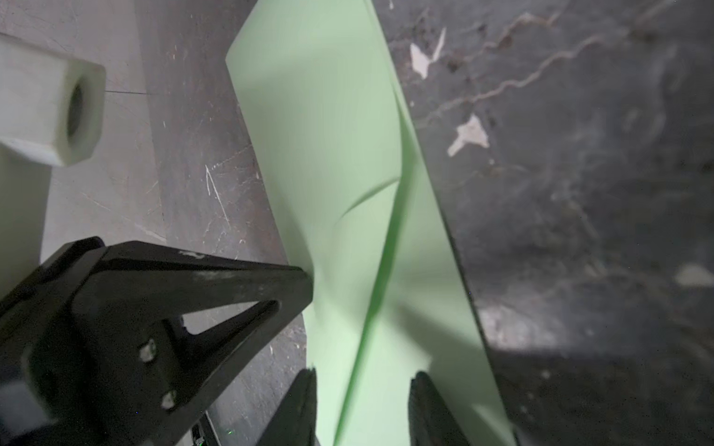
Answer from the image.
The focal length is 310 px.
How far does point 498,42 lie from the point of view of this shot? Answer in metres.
0.065 m
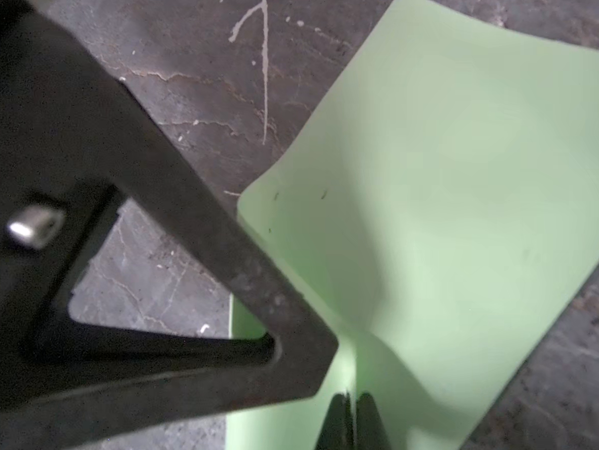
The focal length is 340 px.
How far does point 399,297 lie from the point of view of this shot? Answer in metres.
0.098 m
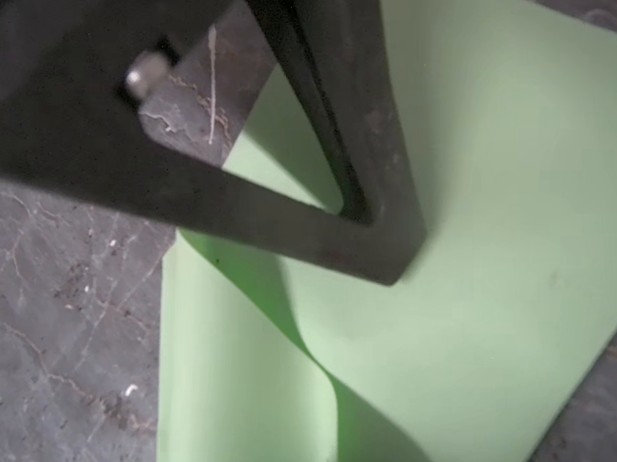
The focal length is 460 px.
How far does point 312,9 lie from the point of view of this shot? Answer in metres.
0.074 m
